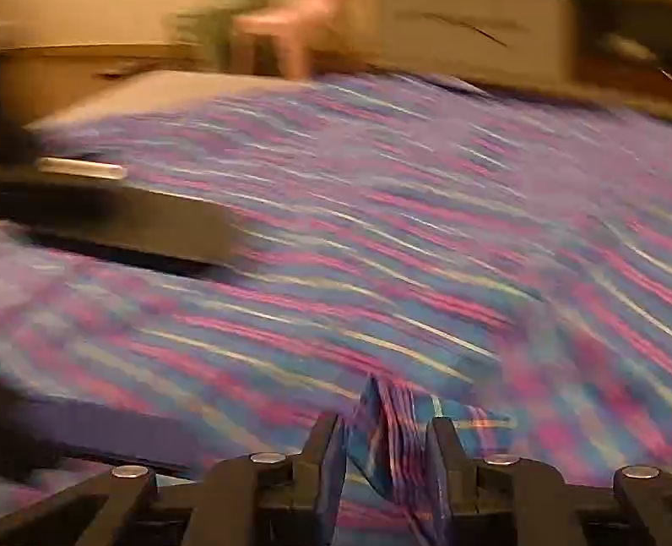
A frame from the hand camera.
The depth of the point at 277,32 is 207.4 centimetres.
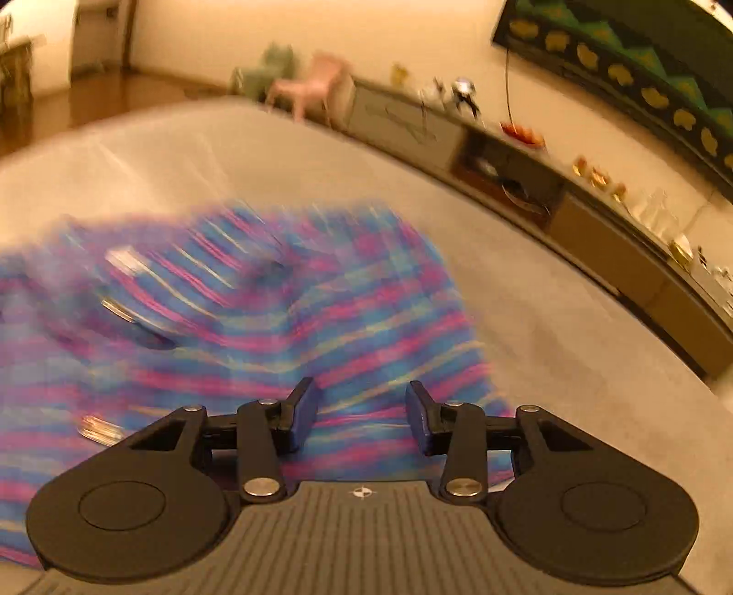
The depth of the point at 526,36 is 105.2 centimetres.
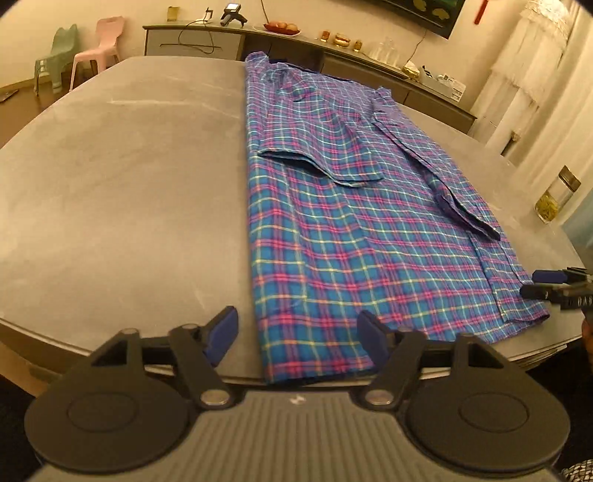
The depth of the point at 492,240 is 31.4 centimetres.
